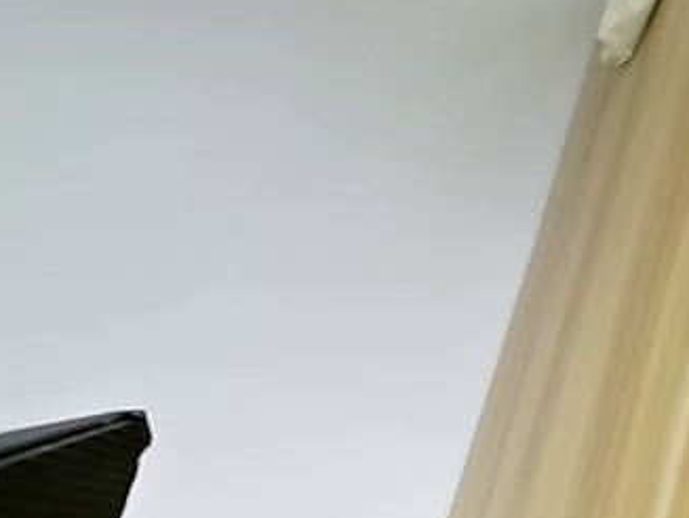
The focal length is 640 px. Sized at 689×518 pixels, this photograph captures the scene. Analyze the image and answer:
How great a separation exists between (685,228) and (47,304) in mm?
566

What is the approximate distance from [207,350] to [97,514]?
578mm

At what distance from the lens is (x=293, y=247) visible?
2.265 feet

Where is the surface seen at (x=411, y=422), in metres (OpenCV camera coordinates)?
(0.068, 0.167, 0.635)

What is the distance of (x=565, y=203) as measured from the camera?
65.6cm

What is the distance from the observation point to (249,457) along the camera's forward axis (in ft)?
2.025

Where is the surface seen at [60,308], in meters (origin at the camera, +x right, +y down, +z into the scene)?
(-0.266, 0.051, 0.653)

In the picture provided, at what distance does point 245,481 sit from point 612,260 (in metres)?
0.396

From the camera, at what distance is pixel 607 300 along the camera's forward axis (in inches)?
17.03

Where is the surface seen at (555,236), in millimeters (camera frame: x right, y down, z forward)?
(217, -24, 644)

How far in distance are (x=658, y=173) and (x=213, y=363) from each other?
44.0 cm

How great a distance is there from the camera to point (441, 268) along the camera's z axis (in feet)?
2.272

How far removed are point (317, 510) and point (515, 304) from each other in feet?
0.994

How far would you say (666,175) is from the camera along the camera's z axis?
1.330ft

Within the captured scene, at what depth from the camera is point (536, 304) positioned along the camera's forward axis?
622 mm

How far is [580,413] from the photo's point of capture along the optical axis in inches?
15.76

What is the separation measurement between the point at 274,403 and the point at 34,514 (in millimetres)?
574

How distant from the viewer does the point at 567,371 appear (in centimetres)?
46.4
